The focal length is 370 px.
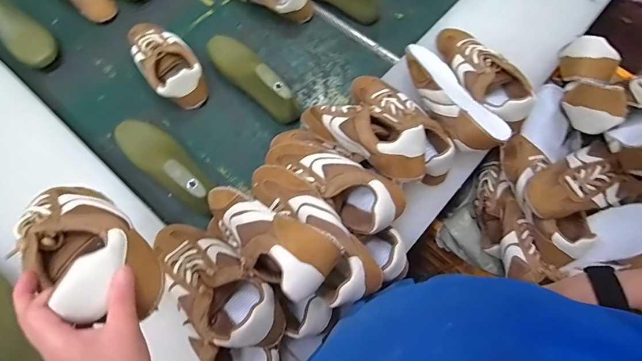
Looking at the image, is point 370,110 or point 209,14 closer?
point 370,110

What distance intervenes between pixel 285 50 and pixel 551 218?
0.59 meters

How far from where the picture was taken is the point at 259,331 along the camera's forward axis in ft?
1.46

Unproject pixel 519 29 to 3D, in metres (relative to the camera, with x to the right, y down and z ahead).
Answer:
(0.457, -0.347, 0.846)

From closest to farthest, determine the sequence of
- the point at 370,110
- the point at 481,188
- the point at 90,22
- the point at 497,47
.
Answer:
the point at 370,110 < the point at 481,188 < the point at 90,22 < the point at 497,47

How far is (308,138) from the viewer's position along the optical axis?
634 millimetres

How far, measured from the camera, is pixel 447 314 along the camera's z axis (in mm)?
268

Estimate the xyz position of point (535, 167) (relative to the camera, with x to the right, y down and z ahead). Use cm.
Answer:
(37.4, -2.3, 64.2)

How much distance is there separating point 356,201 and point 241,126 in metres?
0.30

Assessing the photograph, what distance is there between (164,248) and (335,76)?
0.48 m

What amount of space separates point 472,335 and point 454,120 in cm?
43.2

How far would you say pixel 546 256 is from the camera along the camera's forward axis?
0.61m

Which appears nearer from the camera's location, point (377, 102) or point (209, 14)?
point (377, 102)

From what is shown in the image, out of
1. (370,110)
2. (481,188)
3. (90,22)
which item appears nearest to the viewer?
(370,110)

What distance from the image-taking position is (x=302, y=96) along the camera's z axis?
754mm

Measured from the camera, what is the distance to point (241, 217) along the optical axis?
0.46m

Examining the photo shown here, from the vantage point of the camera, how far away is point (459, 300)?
0.28 m

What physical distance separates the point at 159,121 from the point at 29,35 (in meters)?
0.34

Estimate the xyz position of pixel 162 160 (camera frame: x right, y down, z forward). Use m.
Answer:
(-0.272, -0.034, 0.633)

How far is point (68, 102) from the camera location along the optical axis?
73.3 centimetres

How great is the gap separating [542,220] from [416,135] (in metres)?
0.26

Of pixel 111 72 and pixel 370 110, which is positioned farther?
pixel 111 72

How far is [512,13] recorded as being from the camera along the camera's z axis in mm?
836
